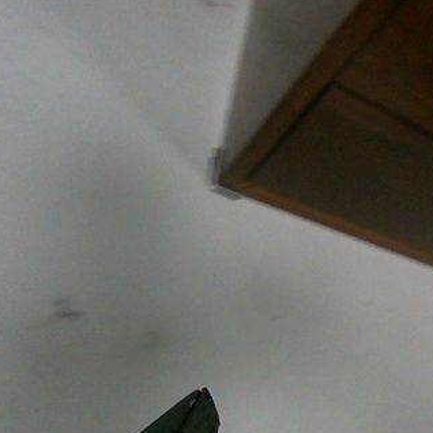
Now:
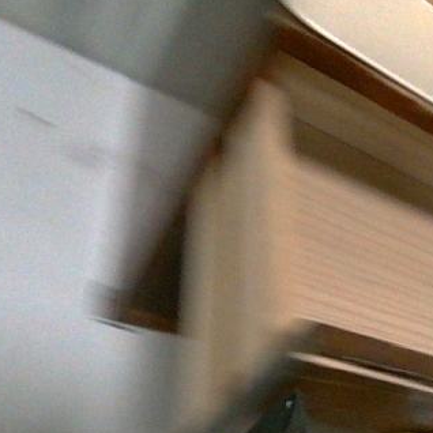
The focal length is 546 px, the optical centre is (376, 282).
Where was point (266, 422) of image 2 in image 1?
on the gripper
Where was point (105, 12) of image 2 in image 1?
out of view
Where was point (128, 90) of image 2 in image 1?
out of view
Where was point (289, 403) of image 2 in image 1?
on the gripper
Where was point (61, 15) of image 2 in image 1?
out of view
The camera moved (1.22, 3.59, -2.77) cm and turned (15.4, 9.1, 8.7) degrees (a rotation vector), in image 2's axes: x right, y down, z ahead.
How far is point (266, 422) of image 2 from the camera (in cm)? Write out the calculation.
Match in image 1: it moves with the camera, so can't triangulate
Depth by eye ≈ 8.8 cm
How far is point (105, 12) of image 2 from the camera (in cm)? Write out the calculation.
Match in image 1: out of view, so can't triangulate
Depth by eye ≈ 45.8 cm
